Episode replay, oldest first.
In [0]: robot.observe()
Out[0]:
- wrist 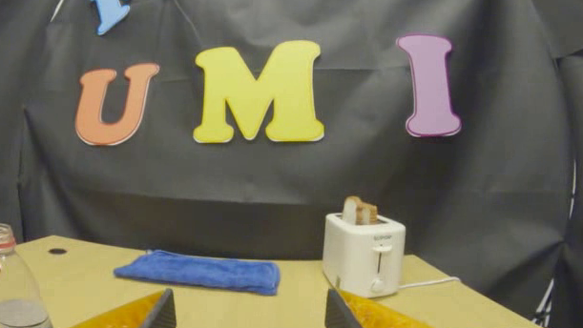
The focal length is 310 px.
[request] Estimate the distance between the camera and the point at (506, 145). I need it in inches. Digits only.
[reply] 26.4
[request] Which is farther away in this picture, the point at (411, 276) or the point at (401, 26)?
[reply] point at (401, 26)
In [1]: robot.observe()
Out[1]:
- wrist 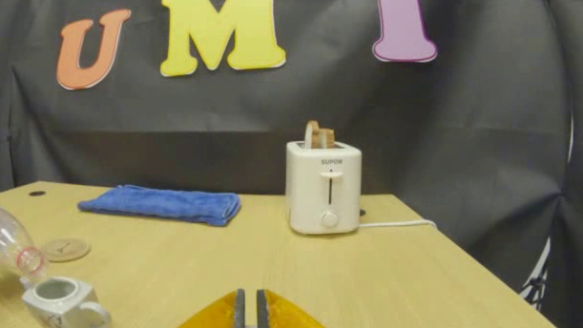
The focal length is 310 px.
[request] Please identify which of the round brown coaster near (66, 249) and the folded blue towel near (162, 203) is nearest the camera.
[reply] round brown coaster
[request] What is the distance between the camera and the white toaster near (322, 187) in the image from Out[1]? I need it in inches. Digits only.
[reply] 20.0
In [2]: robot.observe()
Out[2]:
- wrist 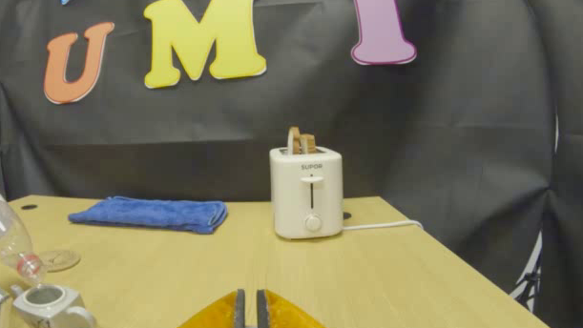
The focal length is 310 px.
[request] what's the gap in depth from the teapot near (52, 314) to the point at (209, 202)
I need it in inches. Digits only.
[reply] 22.0
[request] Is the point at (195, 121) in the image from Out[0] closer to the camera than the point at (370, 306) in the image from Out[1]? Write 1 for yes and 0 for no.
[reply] 0
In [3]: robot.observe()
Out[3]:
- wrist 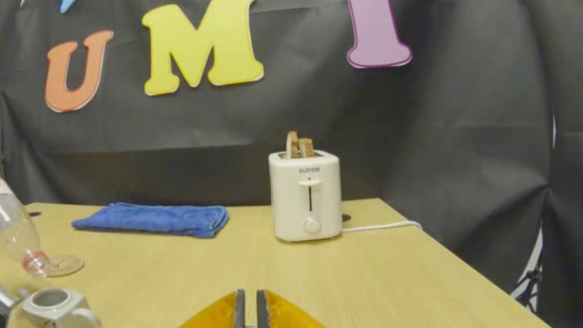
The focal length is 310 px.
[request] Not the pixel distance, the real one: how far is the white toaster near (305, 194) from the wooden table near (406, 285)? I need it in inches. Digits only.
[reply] 9.7
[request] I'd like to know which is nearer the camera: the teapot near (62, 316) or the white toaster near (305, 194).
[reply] teapot
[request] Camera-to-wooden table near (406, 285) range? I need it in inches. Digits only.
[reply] 13.5
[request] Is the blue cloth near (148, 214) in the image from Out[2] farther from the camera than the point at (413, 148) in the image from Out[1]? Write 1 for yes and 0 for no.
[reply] 0
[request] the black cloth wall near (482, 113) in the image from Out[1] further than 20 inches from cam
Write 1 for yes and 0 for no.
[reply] 1
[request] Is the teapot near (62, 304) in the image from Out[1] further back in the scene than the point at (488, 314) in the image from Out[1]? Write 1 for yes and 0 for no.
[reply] 0
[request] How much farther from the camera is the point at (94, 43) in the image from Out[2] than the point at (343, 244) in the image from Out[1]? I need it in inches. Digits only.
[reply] 11.8
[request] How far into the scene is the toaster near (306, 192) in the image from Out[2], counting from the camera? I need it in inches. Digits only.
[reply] 20.3
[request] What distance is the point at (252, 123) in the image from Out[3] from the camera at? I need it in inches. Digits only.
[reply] 29.6
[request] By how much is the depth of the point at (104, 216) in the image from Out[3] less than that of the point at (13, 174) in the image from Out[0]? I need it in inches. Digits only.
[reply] 6.0
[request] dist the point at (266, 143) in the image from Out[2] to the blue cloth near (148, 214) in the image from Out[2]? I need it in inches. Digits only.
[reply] 13.4
